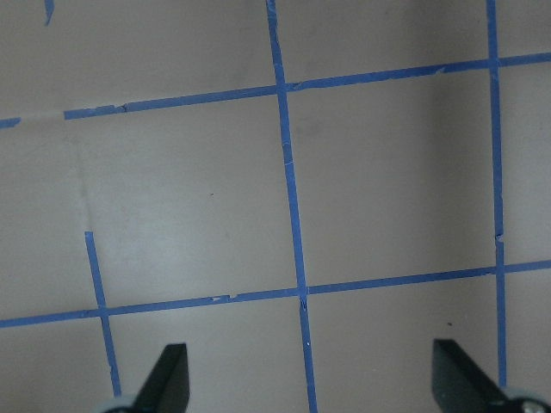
Along the camera's viewing axis, the spot at (206, 368) is 50.5 cm out.
From the lens, the spot at (295, 86) is about 45.1 cm away.
The range from the camera to the spot at (17, 91) is 45.4 cm.
The distance between the camera and the spot at (399, 237) comes out to 47.7 cm.
Measured from the camera, the spot at (364, 328) is 49.5 cm away.
Measured from the camera, the spot at (26, 398) is 51.3 cm away.
Along the camera's viewing axis, the spot at (366, 160) is 46.3 cm out.
The direct distance between the spot at (399, 237) and the spot at (17, 91) works out to 47.3 cm.
